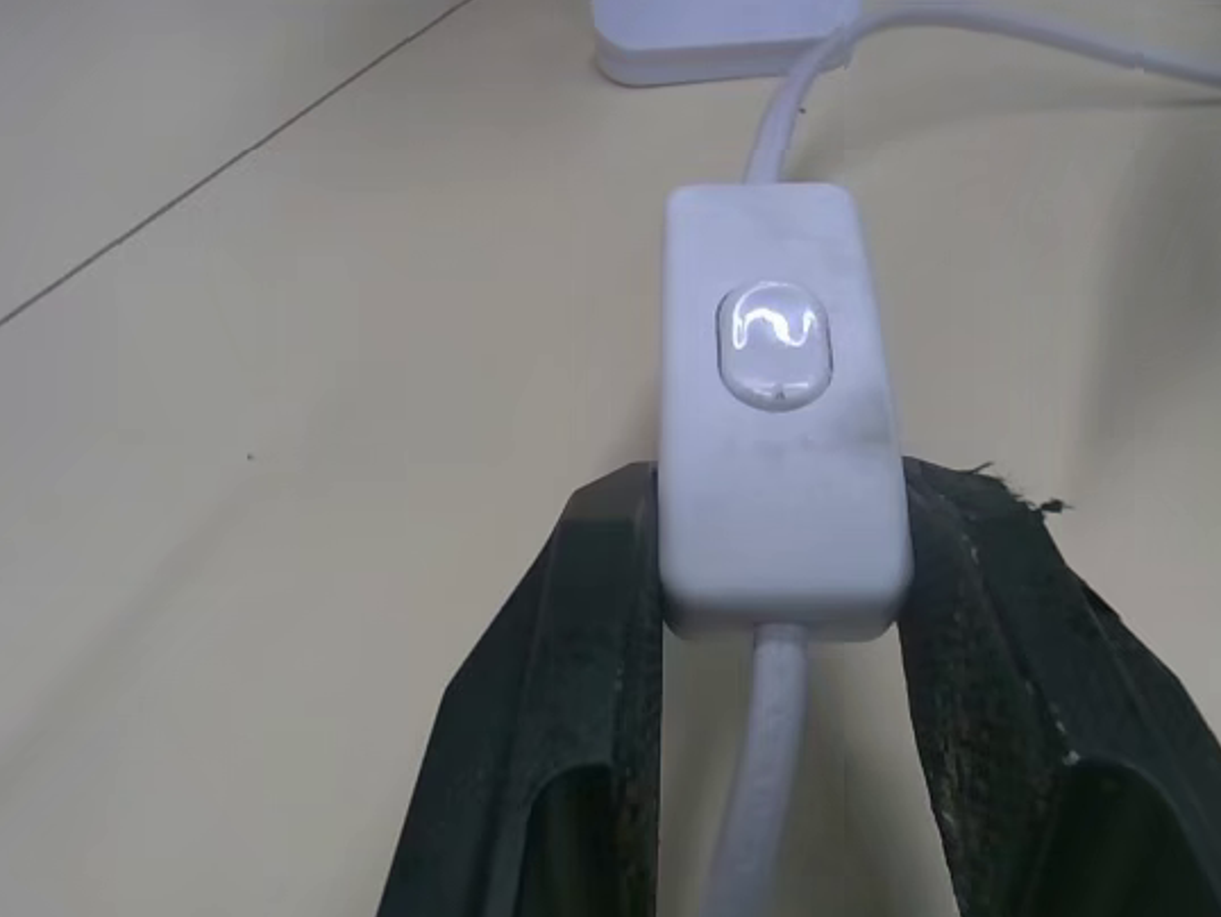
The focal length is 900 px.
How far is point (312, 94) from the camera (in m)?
0.241
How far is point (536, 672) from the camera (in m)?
0.064
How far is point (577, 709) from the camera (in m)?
0.062
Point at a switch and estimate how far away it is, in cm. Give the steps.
Pixel: (779, 407)
Endpoints: (662, 415), (891, 409)
Size in the image = √((891 − 662)² + (415 − 409)²) = 229 px
True size ≈ 2.2 cm
Distance = focal length × true size / size in the image = 900 × 2.2 / 229 = 8.6 cm
